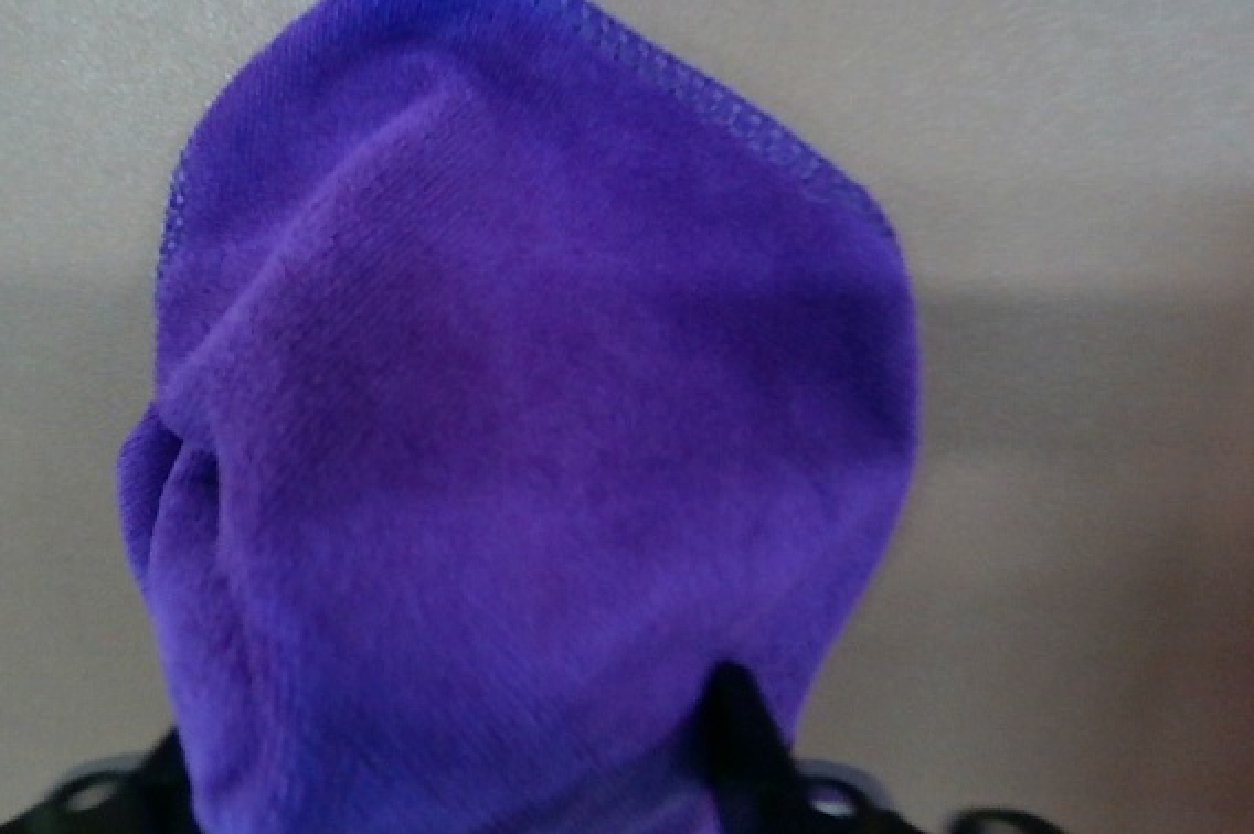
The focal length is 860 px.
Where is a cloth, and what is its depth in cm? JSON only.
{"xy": [526, 431], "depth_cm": 12.8}
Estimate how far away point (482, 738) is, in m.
0.111
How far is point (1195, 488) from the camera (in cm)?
16.2
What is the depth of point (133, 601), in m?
0.179
